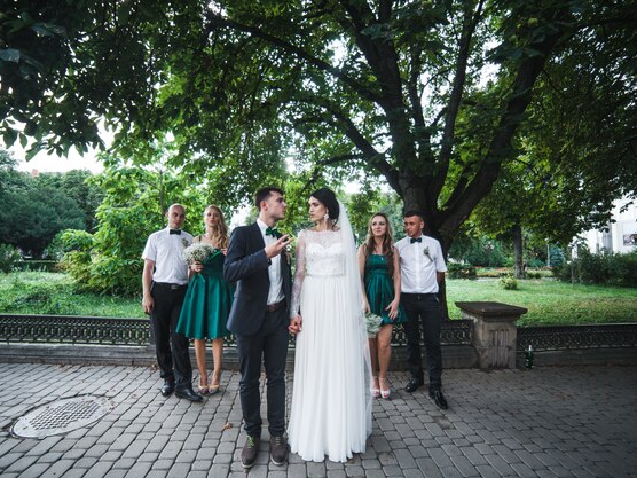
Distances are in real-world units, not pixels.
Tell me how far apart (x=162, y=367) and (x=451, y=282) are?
24.6 meters

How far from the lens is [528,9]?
13.3 ft

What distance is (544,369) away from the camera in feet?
20.5

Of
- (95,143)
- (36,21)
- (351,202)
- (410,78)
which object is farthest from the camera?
(351,202)

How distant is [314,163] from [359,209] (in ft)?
7.82

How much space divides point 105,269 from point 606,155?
16.6 metres

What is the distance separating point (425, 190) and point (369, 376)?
4.85 metres

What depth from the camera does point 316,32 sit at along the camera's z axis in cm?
866

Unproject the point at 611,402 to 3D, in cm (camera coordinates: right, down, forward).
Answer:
(417, 233, 493)

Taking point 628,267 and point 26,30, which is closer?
point 26,30

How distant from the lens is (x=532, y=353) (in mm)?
6309

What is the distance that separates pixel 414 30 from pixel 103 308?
11.6m

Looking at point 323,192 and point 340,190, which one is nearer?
point 323,192

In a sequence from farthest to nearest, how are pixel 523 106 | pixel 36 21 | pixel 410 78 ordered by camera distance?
pixel 410 78 > pixel 523 106 > pixel 36 21

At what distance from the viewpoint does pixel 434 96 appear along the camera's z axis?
33.7 ft

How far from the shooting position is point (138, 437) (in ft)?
12.4

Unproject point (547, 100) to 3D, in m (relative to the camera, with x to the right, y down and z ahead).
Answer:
(6.23, -3.78, 9.41)

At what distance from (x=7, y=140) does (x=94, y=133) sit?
1.03m

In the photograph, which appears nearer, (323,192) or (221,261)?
(323,192)

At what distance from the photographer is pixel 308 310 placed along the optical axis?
3622 mm

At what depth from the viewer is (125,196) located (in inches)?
482

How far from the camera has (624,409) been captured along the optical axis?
472cm

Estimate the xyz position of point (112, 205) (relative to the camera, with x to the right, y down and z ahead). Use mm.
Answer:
(-7800, -1258, 12837)
